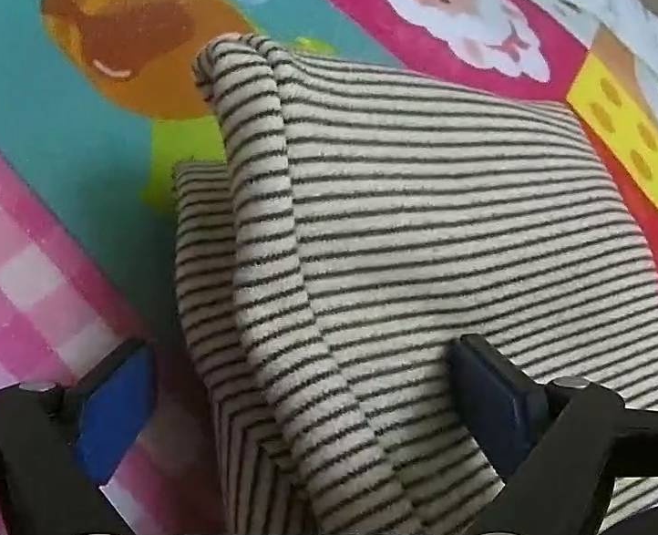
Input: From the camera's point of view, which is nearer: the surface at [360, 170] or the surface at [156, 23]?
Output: The surface at [360, 170]
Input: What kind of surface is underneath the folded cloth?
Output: The cloth is on a colorful surface printed with cartoon-like pictures and a pink-and-white checked pattern.
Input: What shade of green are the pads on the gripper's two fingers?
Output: The pads on the gripper's fingers are blue, not green.
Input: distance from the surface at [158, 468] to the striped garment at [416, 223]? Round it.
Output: Roughly 9 cm
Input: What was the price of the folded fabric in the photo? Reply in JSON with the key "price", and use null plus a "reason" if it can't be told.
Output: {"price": null, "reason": "The photo doesn't show what the fabric cost."}
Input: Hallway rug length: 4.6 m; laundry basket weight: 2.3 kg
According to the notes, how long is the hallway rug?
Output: The hallway rug is 4.6 m long.
